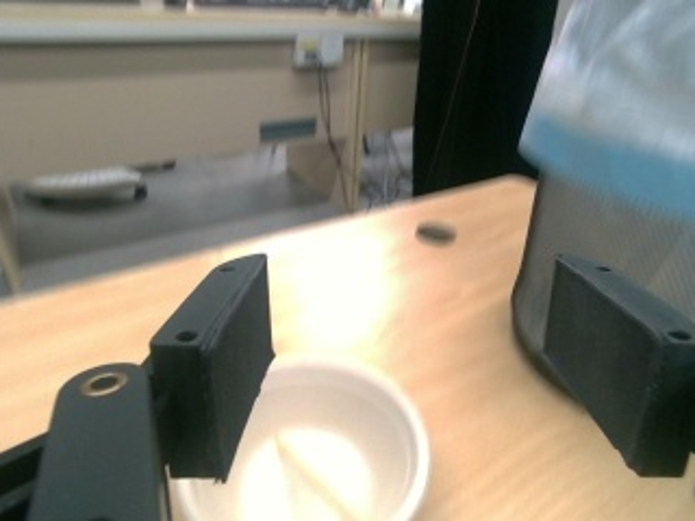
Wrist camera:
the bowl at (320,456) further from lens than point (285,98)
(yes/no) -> No.
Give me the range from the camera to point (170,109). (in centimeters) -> 139.2 cm.
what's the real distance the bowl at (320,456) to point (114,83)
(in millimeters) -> 1317 mm.
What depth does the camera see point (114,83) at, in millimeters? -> 1284 mm.
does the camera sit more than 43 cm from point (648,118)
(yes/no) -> No.
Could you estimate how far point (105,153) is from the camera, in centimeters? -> 136.0 cm.
